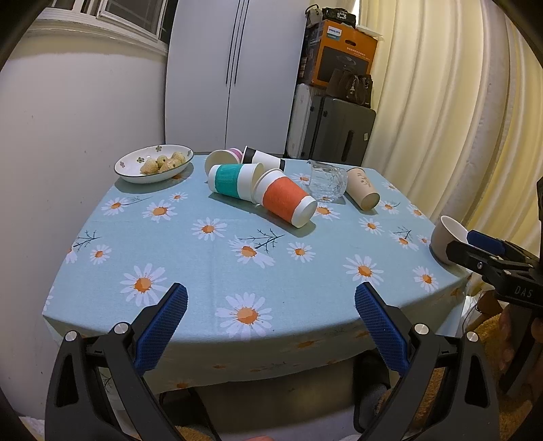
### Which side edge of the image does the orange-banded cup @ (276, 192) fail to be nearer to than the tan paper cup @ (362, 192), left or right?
right

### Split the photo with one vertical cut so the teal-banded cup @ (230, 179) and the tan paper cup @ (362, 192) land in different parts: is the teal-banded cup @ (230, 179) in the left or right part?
left

